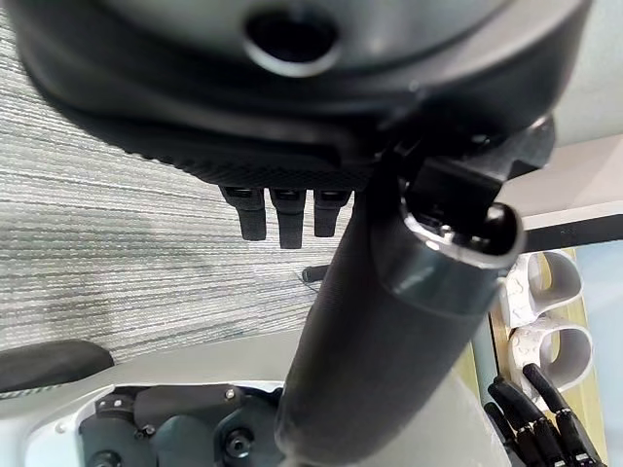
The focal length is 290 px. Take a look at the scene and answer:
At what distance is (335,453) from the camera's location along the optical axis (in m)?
0.079

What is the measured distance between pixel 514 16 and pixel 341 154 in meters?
0.033

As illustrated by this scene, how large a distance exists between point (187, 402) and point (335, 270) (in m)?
0.113

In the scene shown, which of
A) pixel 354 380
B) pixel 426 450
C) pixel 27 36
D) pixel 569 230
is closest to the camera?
pixel 27 36

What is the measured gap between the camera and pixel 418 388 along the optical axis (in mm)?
63

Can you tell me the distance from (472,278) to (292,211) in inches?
4.34

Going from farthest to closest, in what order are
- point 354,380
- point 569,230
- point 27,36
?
1. point 569,230
2. point 354,380
3. point 27,36

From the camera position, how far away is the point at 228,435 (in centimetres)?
13.0

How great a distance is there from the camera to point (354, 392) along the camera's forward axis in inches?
2.57

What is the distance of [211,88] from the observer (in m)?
0.046

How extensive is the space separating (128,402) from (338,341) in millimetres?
125

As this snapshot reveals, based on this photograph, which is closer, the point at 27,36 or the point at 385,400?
the point at 27,36

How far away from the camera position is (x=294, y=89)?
4.7cm

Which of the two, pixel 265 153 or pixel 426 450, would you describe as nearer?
pixel 265 153

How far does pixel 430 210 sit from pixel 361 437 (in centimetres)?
5.8

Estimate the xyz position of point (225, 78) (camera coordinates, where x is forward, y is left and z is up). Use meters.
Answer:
(0.045, 0.015, 0.025)

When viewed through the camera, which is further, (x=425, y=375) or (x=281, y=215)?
(x=281, y=215)

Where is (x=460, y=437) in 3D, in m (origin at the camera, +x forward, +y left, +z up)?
(0.129, -0.060, -0.085)

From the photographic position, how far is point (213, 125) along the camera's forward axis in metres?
0.050

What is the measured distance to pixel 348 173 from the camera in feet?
0.229

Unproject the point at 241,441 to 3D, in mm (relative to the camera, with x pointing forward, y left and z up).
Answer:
(131, 37, -88)

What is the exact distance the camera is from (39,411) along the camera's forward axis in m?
0.147

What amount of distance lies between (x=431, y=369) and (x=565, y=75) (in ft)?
0.194
